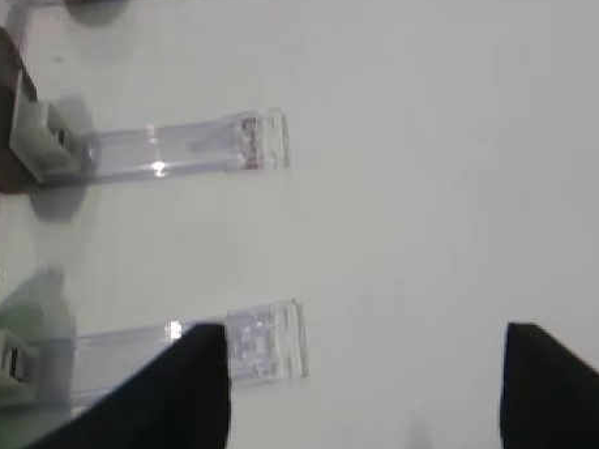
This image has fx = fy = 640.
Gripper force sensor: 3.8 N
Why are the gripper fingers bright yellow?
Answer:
They aren't yellow; they are black.
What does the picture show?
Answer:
Two clear plastic strips lie on a pale surface, with dark gripper fingers at the bottom edge.
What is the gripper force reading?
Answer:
3.8 N
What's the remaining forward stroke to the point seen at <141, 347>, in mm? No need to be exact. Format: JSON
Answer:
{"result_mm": 173}
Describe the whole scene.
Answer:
A pale, mostly empty surface fills the view, with two clear plastic strips extending from pale blocks on the left. Dark and greenish objects are partly visible at the left edge. Two black gripper fingers reach in from the bottom.
